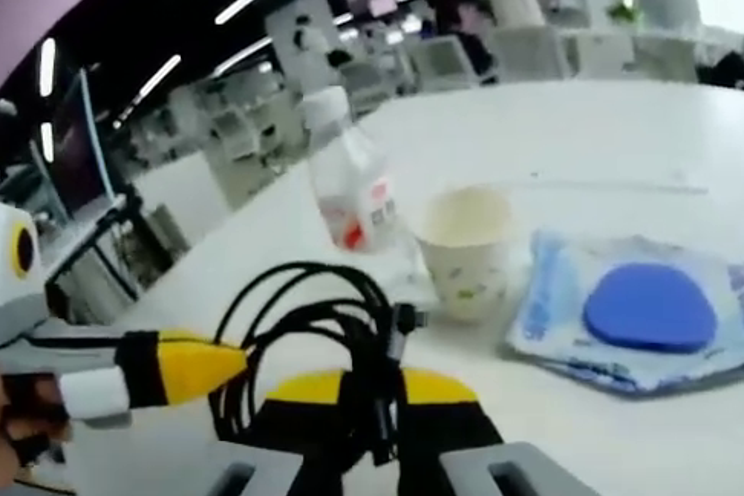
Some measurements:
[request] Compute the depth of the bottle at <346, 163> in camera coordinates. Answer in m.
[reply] ~0.208 meters.
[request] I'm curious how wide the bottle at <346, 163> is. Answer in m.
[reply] ~0.054 meters.
